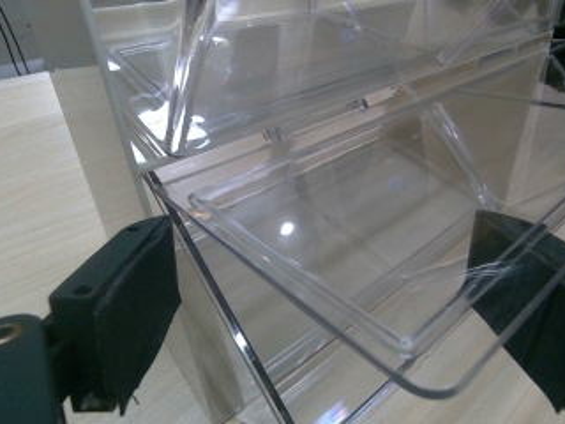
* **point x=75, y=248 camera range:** 24.3 centimeters
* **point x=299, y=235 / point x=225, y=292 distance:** 6.5 centimeters
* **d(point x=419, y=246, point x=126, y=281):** 22.9 centimeters
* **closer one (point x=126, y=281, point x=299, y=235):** point x=126, y=281
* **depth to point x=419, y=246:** 26.4 centimeters
